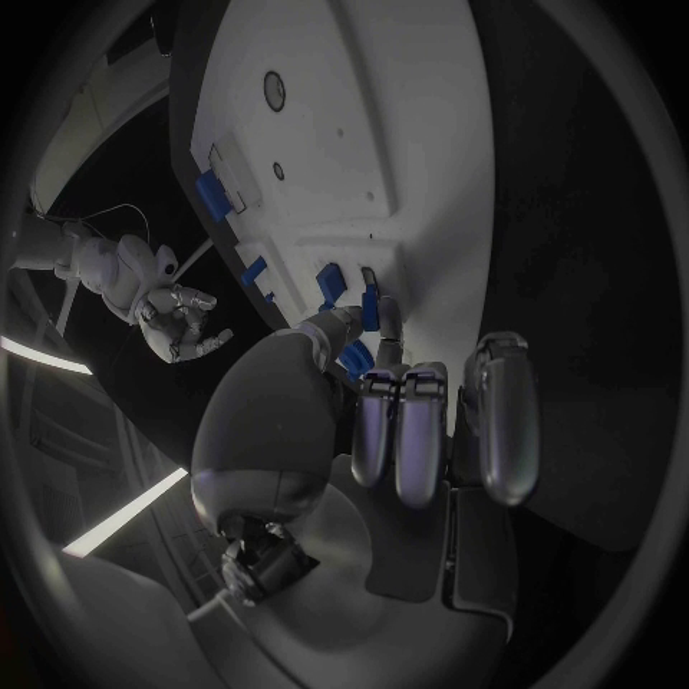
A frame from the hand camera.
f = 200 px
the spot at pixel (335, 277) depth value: 0.14 m.
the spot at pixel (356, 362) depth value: 0.22 m.
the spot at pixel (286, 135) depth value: 0.09 m.
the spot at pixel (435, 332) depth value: 0.12 m.
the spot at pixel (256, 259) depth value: 0.26 m.
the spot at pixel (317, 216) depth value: 0.12 m.
